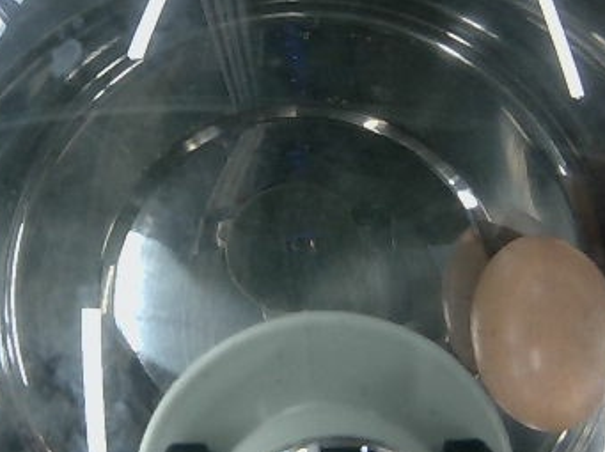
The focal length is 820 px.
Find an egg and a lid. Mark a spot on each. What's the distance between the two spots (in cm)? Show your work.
Egg: at (543, 309), depth ≈ 23.6 cm
Lid: at (247, 91), depth ≈ 24.1 cm
Gap in the image plane ≈ 10.6 cm
Depth gap = 24.1 - 23.6 = 0.5 cm
Straight-line distance = sqrt(gap in the image plane^2 + depth gap^2) = sqrt(10.6^2 + 0.5^2) = 10.6 cm
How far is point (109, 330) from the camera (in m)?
0.253
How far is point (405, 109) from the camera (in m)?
0.242
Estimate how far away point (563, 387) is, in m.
0.234
